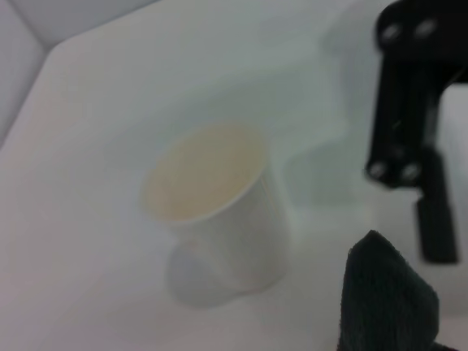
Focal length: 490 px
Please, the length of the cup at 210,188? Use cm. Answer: 9.2 cm
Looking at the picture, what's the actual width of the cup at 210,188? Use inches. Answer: 2.3 in
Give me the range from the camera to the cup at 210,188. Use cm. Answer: 28.7 cm
